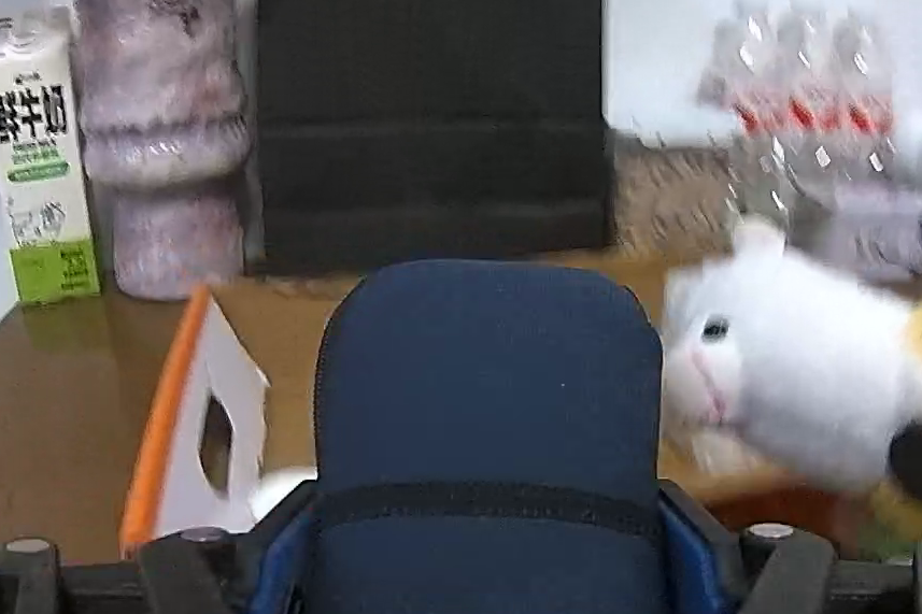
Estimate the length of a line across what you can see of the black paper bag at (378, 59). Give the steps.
Physical size ≈ 25.4 cm
Edges: (252, 63), (604, 53)
Size in pixels = √((604 − 252)² + (63 − 53)²) = 352 px
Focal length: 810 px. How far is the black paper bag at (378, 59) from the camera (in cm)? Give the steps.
Distance from the camera = focal length × physical size ÷ size in pixels = 810 × 25.4 ÷ 352 = 58.4 cm
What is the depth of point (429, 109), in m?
0.571
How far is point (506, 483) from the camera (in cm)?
12.0
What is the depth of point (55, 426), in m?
0.416
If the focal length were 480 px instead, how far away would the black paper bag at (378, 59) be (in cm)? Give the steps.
Distance from the camera = focal length × physical size ÷ size in pixels = 480 × 25.4 ÷ 352 = 34.6 cm
